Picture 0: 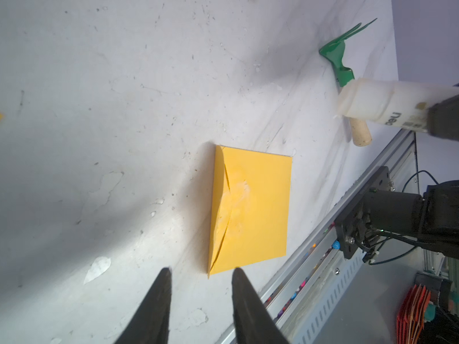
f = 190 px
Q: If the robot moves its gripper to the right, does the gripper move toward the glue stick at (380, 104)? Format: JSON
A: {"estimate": true}
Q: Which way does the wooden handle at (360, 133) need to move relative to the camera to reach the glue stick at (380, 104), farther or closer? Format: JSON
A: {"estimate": "closer"}
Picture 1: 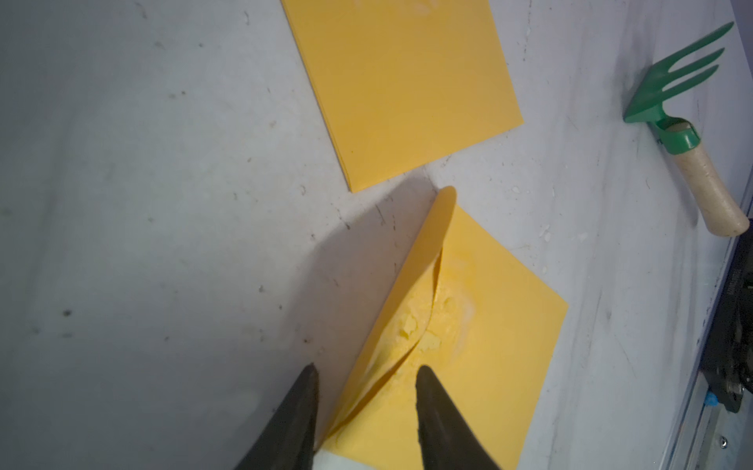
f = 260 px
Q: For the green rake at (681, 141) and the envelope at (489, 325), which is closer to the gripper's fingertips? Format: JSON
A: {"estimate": "envelope"}
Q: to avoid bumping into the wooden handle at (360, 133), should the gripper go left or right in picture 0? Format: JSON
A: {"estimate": "left"}
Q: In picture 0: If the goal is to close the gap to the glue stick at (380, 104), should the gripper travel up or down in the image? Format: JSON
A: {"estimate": "up"}
